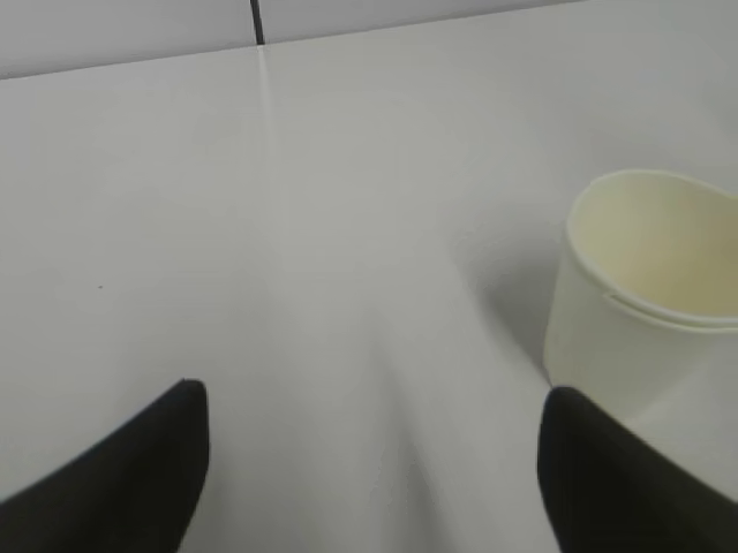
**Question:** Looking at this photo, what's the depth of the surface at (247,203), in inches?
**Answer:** 13

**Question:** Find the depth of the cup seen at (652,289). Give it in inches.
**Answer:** 9

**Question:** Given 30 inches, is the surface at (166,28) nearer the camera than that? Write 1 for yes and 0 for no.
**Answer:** 1

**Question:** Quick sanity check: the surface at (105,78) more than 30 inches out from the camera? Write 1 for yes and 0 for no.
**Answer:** 0

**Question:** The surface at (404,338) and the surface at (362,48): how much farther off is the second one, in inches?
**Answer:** 8

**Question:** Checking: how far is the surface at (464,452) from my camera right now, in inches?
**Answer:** 9

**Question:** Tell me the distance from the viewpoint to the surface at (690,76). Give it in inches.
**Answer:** 17

